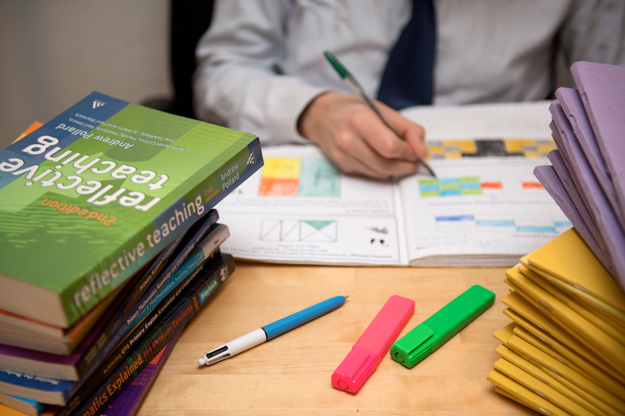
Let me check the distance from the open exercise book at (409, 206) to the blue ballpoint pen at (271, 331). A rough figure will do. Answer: Approximately 20 centimetres.
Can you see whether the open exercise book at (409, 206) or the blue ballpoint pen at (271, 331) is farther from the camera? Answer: The open exercise book.
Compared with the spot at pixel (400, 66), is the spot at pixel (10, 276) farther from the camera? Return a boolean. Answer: False
